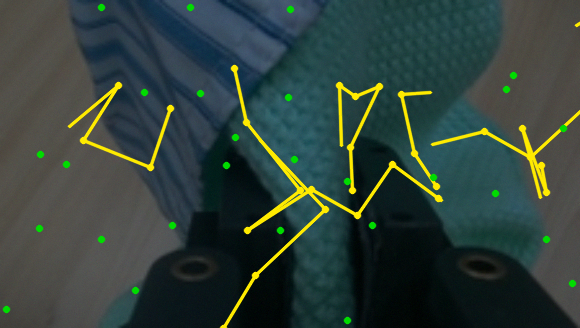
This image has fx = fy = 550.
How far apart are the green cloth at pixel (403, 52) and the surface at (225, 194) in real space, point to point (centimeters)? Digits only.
4.8
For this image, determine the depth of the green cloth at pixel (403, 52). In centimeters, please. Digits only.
11.1
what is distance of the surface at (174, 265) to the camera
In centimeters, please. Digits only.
7.4
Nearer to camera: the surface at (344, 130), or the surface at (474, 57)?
surface at (344, 130)
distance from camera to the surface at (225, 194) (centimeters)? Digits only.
8.8
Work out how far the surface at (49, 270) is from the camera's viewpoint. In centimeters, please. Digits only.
31.0
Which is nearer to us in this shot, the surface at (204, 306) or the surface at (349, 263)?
surface at (204, 306)
